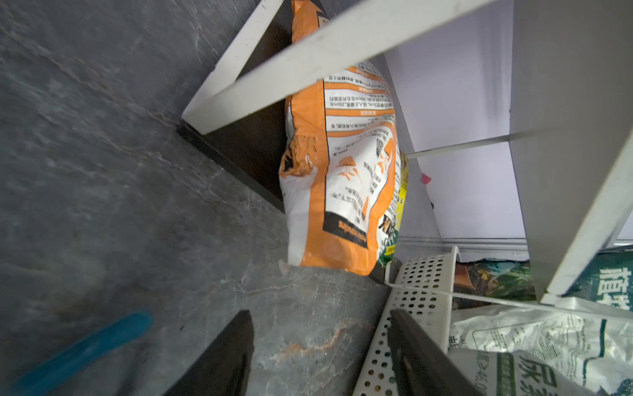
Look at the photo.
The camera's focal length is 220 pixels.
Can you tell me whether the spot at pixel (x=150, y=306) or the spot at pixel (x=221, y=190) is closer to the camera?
The spot at pixel (x=150, y=306)

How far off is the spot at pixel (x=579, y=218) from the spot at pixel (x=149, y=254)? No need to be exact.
22 cm

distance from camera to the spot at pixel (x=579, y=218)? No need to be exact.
12 cm

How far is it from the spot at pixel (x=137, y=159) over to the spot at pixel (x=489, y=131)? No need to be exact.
62 cm

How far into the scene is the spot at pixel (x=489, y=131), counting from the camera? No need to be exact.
49 cm

